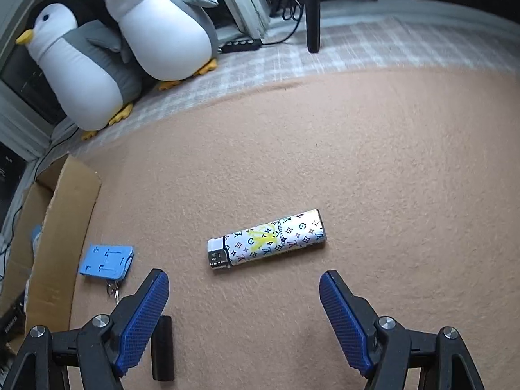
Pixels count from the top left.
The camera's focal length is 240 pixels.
Pretend the robot grabs the patterned lighter and brings it to the cardboard box located at (x=58, y=234). Does the gripper carry it left or right in the frame?
Answer: left
I need to know whether the patterned lighter is too wide for fingers that open to 5 cm. Is it?
Answer: no
